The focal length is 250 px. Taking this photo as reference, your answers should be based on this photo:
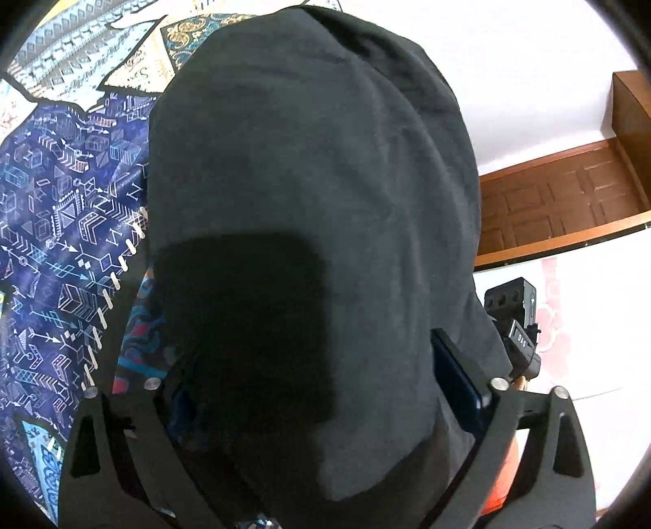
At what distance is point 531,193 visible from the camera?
1.439 meters

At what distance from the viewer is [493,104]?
1.113m

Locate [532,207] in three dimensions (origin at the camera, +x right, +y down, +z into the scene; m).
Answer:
(1.592, -0.431, 1.420)

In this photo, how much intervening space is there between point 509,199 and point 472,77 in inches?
40.89

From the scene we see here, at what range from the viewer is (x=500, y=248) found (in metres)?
1.579

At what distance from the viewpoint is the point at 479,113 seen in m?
1.223

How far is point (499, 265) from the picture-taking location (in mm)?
1095

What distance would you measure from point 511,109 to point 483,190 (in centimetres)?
79.9

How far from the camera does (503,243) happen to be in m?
1.563

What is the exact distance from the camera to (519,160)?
1.523m

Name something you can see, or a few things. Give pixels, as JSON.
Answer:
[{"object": "wooden door", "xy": [562, 204]}, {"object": "large black zip jacket", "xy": [317, 212]}, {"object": "patterned bedspread", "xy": [61, 212]}]

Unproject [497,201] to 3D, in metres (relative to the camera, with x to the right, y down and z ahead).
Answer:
(1.394, -0.504, 1.653)

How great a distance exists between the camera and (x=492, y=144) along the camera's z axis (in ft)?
4.843
